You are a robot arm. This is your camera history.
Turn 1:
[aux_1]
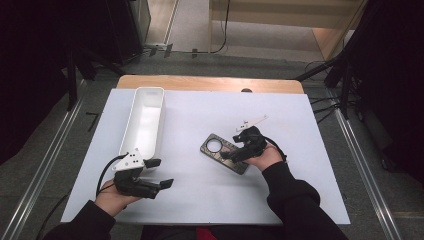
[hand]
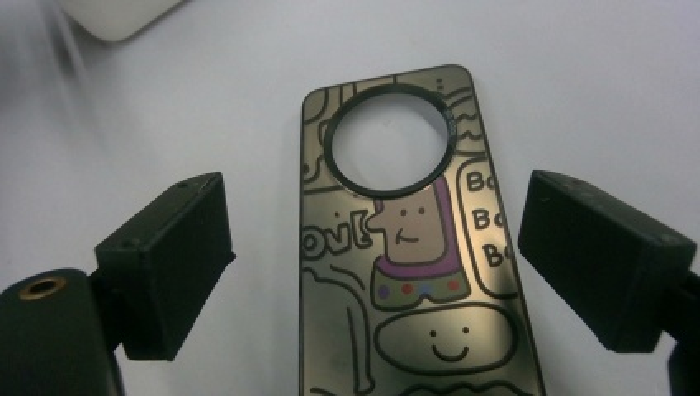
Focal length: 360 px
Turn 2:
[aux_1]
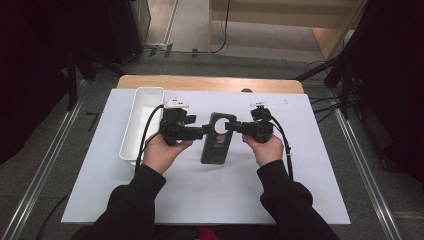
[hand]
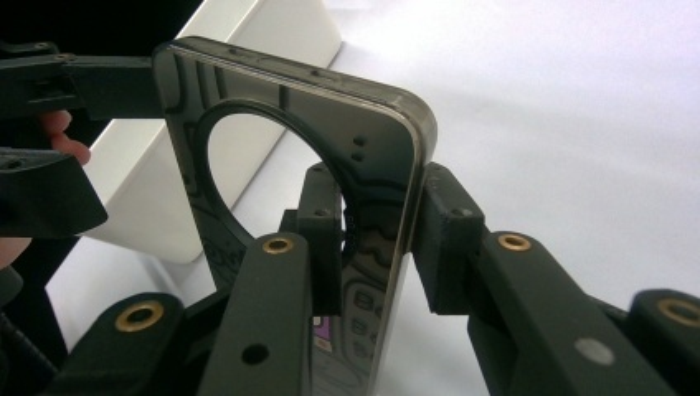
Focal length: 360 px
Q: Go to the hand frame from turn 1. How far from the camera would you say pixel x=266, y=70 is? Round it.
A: 20 cm
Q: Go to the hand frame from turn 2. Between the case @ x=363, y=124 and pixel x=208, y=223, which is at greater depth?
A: pixel x=208, y=223
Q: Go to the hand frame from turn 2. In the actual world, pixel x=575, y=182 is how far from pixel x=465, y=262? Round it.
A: 14 cm
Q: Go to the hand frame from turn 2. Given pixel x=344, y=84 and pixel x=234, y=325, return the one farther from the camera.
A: pixel x=344, y=84
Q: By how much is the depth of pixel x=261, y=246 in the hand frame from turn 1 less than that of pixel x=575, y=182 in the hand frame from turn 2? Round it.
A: 3 cm
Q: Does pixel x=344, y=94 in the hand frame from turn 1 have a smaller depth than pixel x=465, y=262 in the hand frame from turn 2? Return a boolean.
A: false
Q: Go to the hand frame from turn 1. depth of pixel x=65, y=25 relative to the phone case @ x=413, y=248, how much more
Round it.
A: 13 cm
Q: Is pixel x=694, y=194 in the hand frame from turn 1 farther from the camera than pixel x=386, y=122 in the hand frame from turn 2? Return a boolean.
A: true
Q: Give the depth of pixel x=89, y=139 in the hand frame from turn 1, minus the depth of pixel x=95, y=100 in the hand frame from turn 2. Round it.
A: 7 cm
